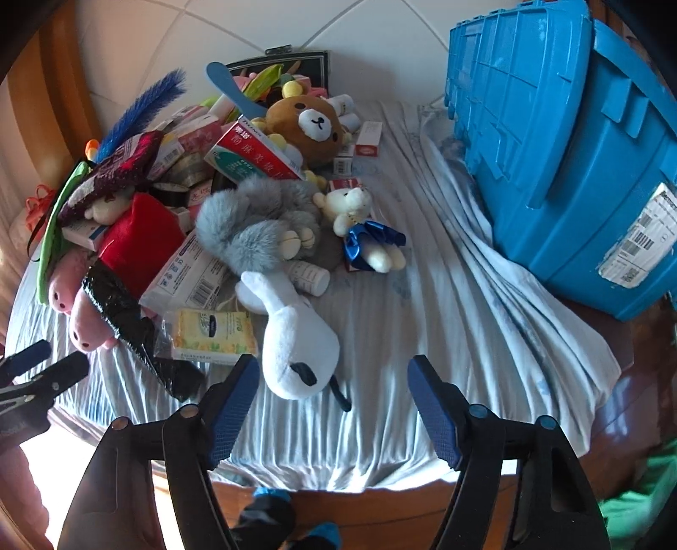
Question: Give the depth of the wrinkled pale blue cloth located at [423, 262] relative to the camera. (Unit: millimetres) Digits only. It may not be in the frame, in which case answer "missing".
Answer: 286

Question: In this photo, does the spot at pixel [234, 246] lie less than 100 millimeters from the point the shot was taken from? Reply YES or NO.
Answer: NO

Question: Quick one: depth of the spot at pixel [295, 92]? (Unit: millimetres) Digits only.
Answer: 324

